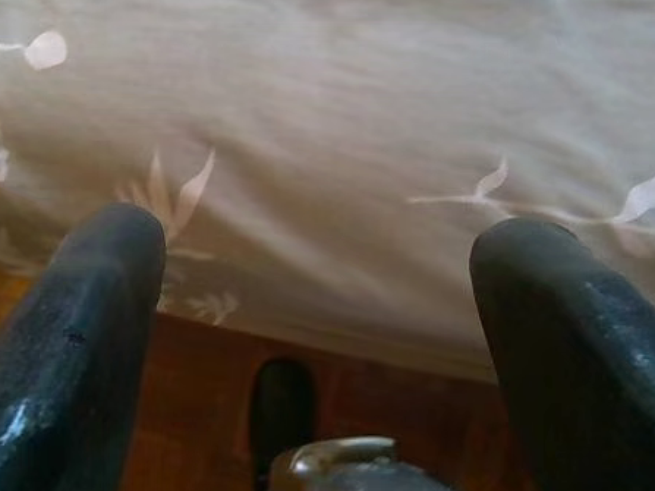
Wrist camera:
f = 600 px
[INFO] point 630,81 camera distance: 29 centimetres.
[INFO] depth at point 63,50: 27 centimetres.
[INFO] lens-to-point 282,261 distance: 30 centimetres.
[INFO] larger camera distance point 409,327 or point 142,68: Point 409,327.
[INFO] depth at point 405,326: 32 centimetres.
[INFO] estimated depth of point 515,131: 29 centimetres.
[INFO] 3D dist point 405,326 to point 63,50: 22 centimetres.
